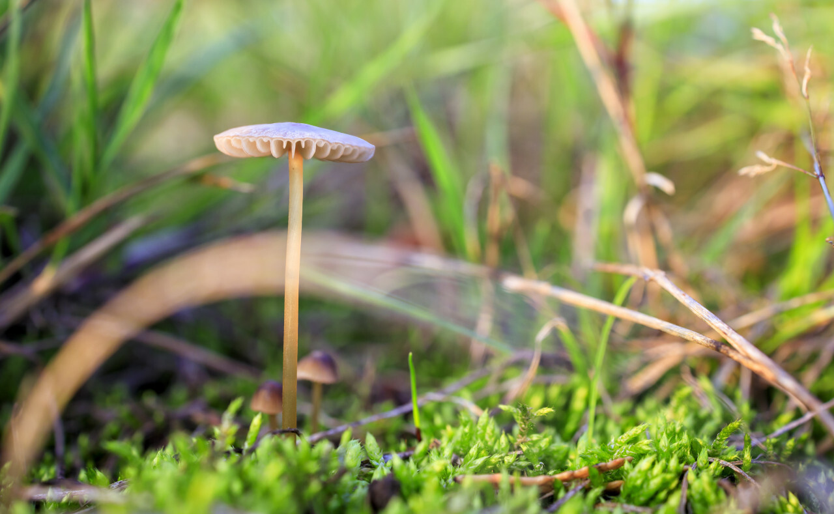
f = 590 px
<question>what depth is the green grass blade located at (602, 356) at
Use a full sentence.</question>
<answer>The depth of the green grass blade located at (602, 356) is 10.8 centimeters.</answer>
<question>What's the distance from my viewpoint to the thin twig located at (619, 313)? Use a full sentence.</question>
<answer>The thin twig located at (619, 313) has a depth from the camera of 10.8 centimeters.</answer>
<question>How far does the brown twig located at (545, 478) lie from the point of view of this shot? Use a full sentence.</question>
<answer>Relative to the camera, the brown twig located at (545, 478) sits at a depth of 9.0 centimeters.</answer>
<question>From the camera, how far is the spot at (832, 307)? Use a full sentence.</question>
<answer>Relative to the camera, the spot at (832, 307) sits at a depth of 12.6 centimeters.</answer>
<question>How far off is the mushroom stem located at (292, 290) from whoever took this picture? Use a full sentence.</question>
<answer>Relative to the camera, the mushroom stem located at (292, 290) sits at a depth of 9.9 centimeters.</answer>
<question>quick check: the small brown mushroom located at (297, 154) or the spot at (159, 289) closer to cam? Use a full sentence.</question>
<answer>The nearer to the camera, of the small brown mushroom located at (297, 154) and the spot at (159, 289), is the small brown mushroom located at (297, 154).</answer>
